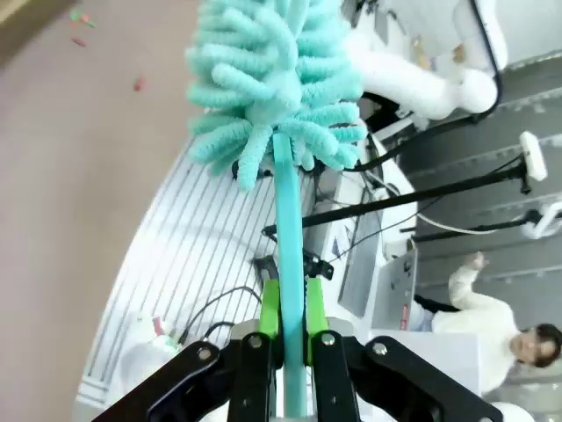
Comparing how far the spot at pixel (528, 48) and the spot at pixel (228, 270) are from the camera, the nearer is the spot at pixel (228, 270).
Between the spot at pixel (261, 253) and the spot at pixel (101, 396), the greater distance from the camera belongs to the spot at pixel (261, 253).
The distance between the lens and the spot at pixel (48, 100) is 423 mm.
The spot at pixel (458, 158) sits 2878 mm from the camera.
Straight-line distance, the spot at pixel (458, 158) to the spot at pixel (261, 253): 2805 mm.
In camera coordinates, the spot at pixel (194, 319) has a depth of 709 mm.
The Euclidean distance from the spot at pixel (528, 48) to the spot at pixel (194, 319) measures 4260 mm.
